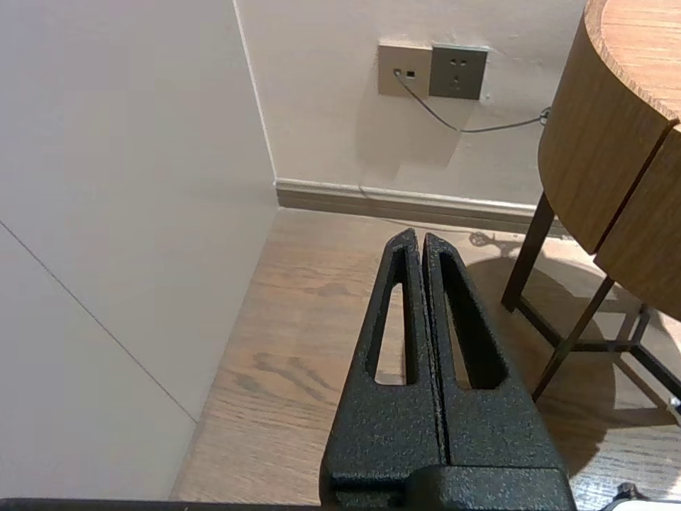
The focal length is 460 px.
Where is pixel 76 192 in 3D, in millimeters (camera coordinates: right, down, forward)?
(-236, -57, 437)

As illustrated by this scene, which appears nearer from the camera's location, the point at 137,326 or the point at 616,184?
the point at 616,184

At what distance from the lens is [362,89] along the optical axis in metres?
0.724

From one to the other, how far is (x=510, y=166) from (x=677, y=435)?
0.487 meters

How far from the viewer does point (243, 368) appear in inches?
28.63

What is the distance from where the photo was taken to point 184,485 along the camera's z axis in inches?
24.71

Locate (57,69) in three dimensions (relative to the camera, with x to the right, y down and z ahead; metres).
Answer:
(-0.232, -0.153, 0.401)

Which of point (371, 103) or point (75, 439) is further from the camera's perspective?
point (371, 103)

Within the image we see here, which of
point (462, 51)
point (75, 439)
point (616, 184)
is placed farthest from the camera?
point (462, 51)

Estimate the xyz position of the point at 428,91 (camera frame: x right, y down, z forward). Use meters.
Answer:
(0.135, -0.248, 0.693)

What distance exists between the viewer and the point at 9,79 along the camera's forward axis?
36.4 cm

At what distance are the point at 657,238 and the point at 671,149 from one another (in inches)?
2.73

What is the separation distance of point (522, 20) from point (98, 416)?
2.260 feet

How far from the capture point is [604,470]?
0.606m

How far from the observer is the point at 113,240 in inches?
19.24

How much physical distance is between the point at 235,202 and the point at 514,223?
50.6 centimetres

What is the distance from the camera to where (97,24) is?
43.6cm

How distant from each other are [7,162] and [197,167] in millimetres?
269

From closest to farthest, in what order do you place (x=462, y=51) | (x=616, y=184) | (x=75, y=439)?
(x=616, y=184), (x=75, y=439), (x=462, y=51)

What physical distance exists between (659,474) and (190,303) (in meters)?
0.692

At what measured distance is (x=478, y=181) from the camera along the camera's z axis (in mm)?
808

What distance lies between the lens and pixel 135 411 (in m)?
0.543
